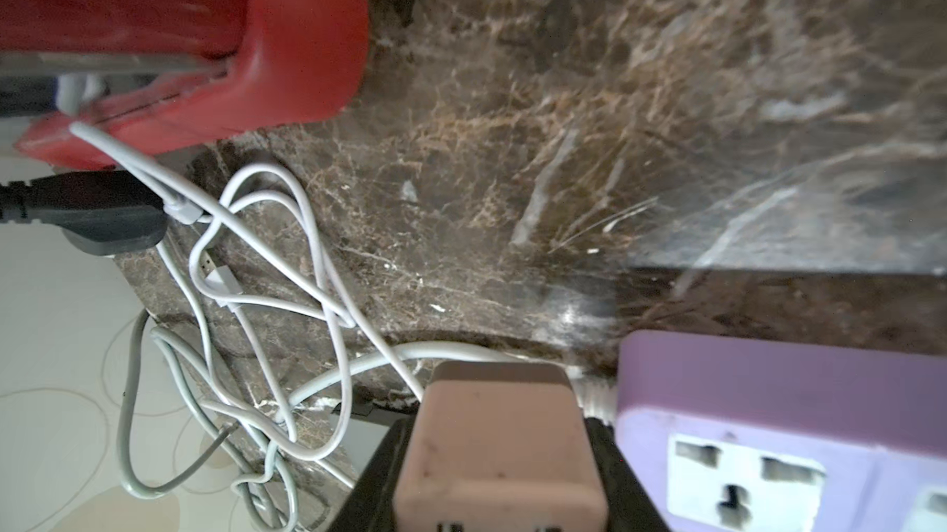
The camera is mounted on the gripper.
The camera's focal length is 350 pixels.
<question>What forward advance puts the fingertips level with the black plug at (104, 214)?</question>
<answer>About 3.2 in</answer>
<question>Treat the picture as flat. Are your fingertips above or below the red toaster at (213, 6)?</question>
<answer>Below</answer>
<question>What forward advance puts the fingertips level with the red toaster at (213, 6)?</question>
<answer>About 0.9 in</answer>
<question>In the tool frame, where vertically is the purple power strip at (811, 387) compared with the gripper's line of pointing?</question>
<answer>0.7 in up</answer>
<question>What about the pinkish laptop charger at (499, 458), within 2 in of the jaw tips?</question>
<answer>Yep</answer>
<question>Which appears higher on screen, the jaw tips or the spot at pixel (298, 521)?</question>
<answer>The jaw tips</answer>
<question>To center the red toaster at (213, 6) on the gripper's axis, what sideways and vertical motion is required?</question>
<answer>2.3 in left, 3.8 in up</answer>
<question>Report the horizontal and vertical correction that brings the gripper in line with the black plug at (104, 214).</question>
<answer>6.8 in left, 1.1 in up</answer>
